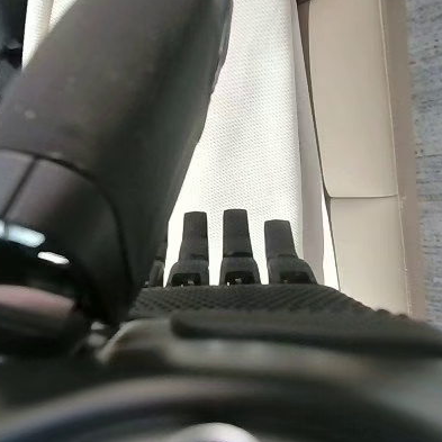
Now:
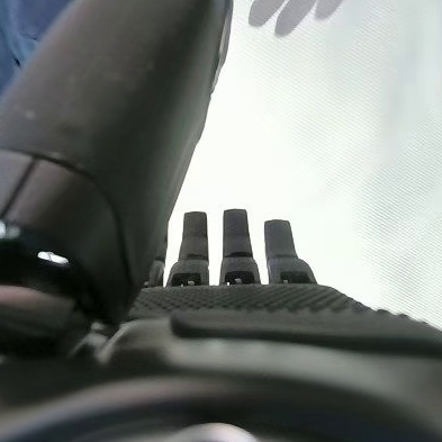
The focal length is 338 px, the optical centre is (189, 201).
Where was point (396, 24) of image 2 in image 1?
[229, 69]
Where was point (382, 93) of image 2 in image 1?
[215, 127]
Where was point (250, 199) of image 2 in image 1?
hidden
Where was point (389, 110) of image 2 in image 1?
[219, 141]
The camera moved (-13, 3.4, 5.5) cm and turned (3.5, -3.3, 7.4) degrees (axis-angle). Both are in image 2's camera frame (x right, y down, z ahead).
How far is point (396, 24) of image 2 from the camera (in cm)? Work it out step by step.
In image 1: (229, 69)
Lens distortion: small
Without the rotation = (229, 69) rotated by (-3.5, 3.3, -7.4) degrees = (232, 86)
Shift in x = 232 − 396 = -164 px
Pixels from centre = 232 − 189 = 43 px
Depth = (focal length × move right − pixels from centre × move ahead) / shift = (338 × (-13) − 43 × 5.5) / (-164) = (-4394 − 236.5) / (-164) = -4630.5 / (-164) = 28.2 cm
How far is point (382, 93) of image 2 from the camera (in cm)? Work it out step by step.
In image 1: (215, 127)
Lens distortion: small
Without the rotation = (215, 127) rotated by (-3.5, 3.3, -7.4) degrees = (226, 144)
Shift in x = 226 − 382 = -156 px
Pixels from centre = 226 − 189 = 37 px
Depth = (focal length × move right − pixels from centre × move ahead) / shift = (338 × (-13) − 37 × 5.5) / (-156) = (-4394 − 203.5) / (-156) = -4597.5 / (-156) = 29.5 cm
